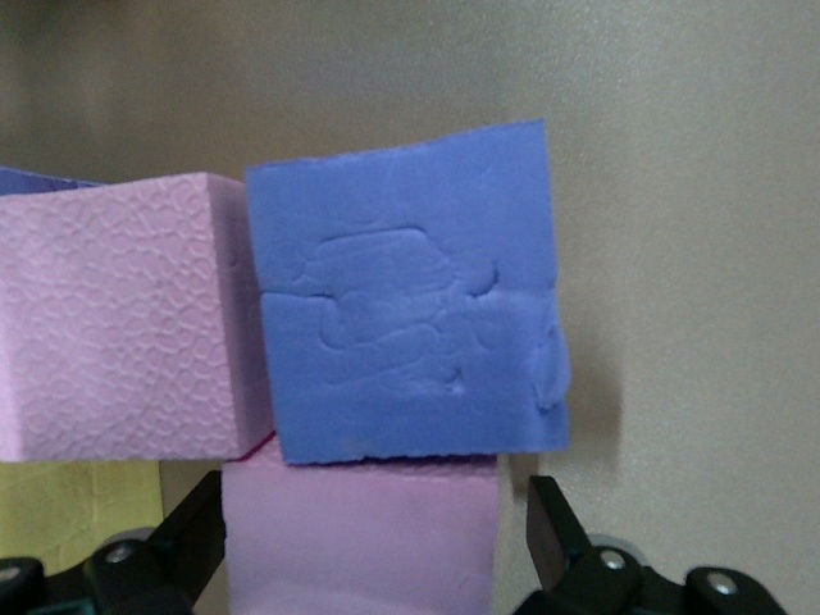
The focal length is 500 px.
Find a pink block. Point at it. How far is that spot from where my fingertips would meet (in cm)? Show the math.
Where the fingertips would meet: pixel (382, 500), depth ≈ 16.4 cm
Pink block: pixel (132, 355), depth ≈ 10.3 cm
Forward = object depth - fingertip depth = 10.3 - 16.4 = -6.1 cm
Right of the fingertips ≈ -4.9 cm
Down from the fingertips ≈ -5.3 cm
Straight-line distance = √(forward² + right² + down²) = √((-6.1)² + (-4.9)² + (-5.3)²) = 9.5 cm
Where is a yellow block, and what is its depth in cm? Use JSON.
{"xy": [60, 509], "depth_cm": 13.6}
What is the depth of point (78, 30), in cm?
16.1
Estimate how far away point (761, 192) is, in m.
0.136
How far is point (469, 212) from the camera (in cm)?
9.3
